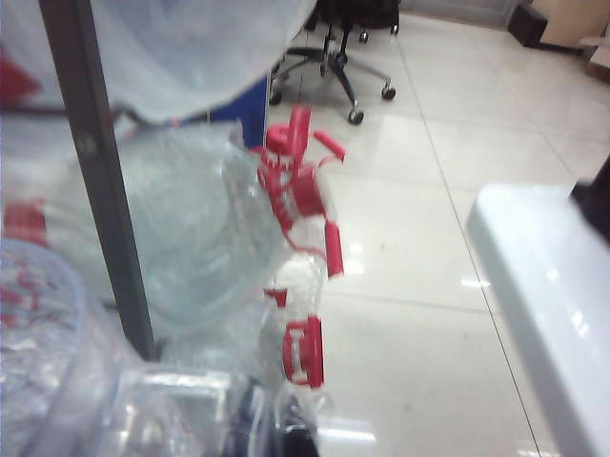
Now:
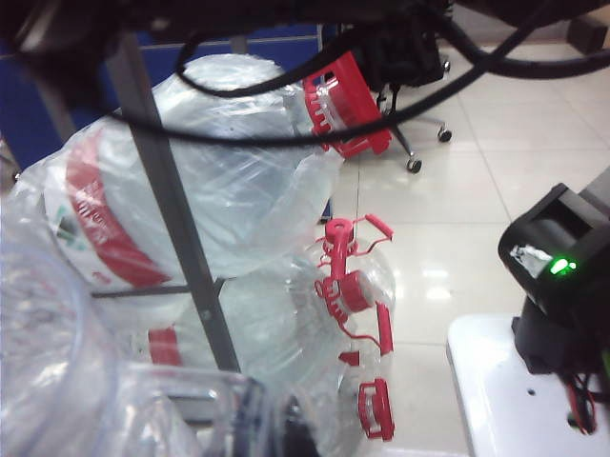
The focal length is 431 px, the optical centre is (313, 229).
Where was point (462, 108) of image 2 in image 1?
[407, 71]
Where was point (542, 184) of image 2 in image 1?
[478, 155]
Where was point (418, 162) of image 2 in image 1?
[361, 114]
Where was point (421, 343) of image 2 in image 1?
[349, 294]
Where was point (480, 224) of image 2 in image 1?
[417, 183]
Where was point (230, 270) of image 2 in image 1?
[137, 93]
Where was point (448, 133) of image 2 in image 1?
[392, 91]
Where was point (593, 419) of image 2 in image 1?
out of view
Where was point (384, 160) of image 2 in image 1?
[325, 106]
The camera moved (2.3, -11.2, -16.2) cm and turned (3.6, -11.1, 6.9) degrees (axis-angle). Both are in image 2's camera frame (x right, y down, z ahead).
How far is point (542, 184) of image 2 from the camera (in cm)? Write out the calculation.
In image 1: (478, 155)
Lens distortion: small
Corrected for the turn = (478, 155) rotated by (-3.6, 11.1, -6.9) degrees = (570, 151)
Shift in y = 151 - 184 = -33 px
Pixels from centre = 151 - 229 = -78 px
Depth = (focal length * move down - pixels from centre * move ahead) / shift = (431 * (-11.2) - (-78) * (-16.2)) / (-33) = (-4827.2 - 1263.6) / (-33) = -6090.8 / (-33) = 184.6 cm
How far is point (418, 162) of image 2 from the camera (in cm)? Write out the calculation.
In image 1: (361, 114)
Lens distortion: small
Corrected for the turn = (361, 114) rotated by (-3.6, 11.1, -6.9) degrees = (434, 129)
Shift in y = 129 - 162 = -33 px
Pixels from centre = 129 - 229 = -100 px
Depth = (focal length * move down - pixels from centre * move ahead) / shift = (431 * (-11.2) - (-100) * (-16.2)) / (-33) = (-4827.2 - 1620) / (-33) = -6447.2 / (-33) = 195.4 cm
